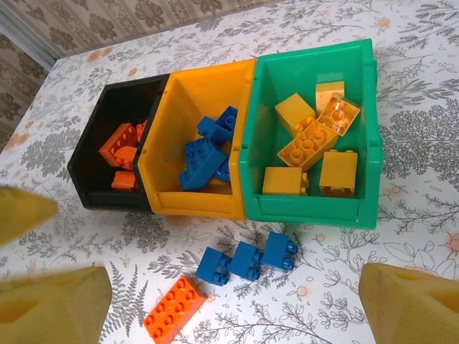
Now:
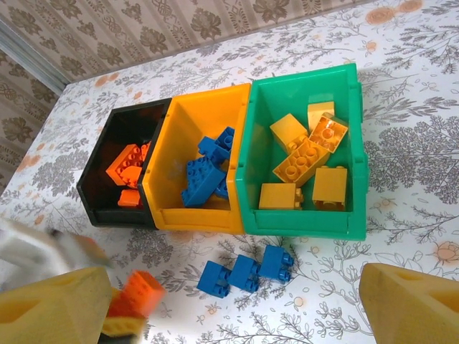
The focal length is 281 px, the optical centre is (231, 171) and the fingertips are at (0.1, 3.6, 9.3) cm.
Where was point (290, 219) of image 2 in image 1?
[294, 205]
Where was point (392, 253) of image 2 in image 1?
[402, 243]
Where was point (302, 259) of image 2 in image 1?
[306, 247]
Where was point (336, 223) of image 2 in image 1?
[345, 210]
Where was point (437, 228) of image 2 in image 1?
[451, 218]
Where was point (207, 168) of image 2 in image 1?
[207, 150]
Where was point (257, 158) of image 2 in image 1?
[260, 140]
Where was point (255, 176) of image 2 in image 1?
[259, 159]
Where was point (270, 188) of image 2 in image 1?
[275, 172]
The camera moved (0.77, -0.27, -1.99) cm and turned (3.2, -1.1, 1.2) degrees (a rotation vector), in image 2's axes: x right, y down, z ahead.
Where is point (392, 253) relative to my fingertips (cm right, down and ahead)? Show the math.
Same point in image 1: (402, 243)
Lens distortion: small
With the camera's turn undone = (402, 243) rotated by (-3.2, 1.1, -1.2) degrees = (414, 257)
Parallax in x = 414 − 392 = 22 px
Pixels from centre = 414 − 231 = 183 px
Depth = (focal length × move right − pixels from centre × move ahead) ÷ parallax = (281 × 0.77 − 183 × (-1.99)) ÷ 22 = (216.37 − (-364.17)) ÷ 22 = 580.54 ÷ 22 = 26.4 cm
Right of the camera ≈ 15.3 cm
Down from the camera ≈ 7.8 cm
From the fingertips = (right, down, depth) − fingertips = (15.3, 7.8, 26.4) − (0.1, 3.6, 9.3) = (15.2, 4.2, 17.1) cm
Between the fingers? no
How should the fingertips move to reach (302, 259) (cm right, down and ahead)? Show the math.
Same point in image 1: (306, 247)
Lens distortion: small
With the camera's turn undone = (306, 247) rotated by (-3.2, 1.1, -1.2) degrees = (315, 263)
Parallax in x = 315 − 302 = 13 px
Pixels from centre = 315 − 231 = 84 px
Depth = (focal length × move right − pixels from centre × move ahead) ÷ parallax = (281 × 0.77 − 84 × (-1.99)) ÷ 13 = (216.37 − (-167.16)) ÷ 13 = 383.53 ÷ 13 = 29.5 cm
Right of the camera = (x − centre x) × depth ÷ focal length = (302 − 231) × 29.5 ÷ 281 = 7.5 cm
Down from the camera = (y − centre y) × depth ÷ focal length = (259 − 171) × 29.5 ÷ 281 = 9.2 cm
From the fingertips = (right, down, depth) − fingertips = (7.5, 9.2, 29.5) − (0.1, 3.6, 9.3) = (7.4, 5.6, 20.2) cm
Between the fingers? no
